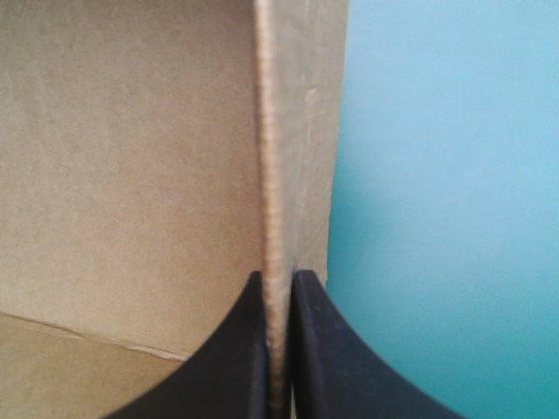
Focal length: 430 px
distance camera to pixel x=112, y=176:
19.3 cm
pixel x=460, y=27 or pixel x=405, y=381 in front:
pixel x=405, y=381
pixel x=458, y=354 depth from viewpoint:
24.6 cm
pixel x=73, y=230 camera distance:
20.5 cm
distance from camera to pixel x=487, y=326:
24.3 cm
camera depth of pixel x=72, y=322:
22.1 cm
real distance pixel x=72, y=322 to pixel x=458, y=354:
20.9 cm
